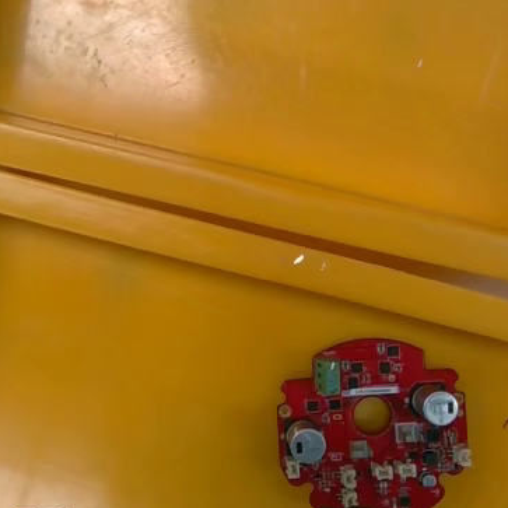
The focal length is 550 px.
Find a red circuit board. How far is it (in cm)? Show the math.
Location: (399, 470)
Endpoints: (278, 437), (467, 427)
Size in the image = √((467 − 278)² + (437 − 427)²) = 189 px
Physical size ≈ 9.2 cm
Distance = focal length × physical size / size in the image = 550 × 9.2 / 189 = 26.8 cm
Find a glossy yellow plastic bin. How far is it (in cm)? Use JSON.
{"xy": [146, 381], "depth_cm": 27.2}
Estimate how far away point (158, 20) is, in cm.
24.5
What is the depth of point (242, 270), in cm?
19.8
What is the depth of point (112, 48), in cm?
24.8
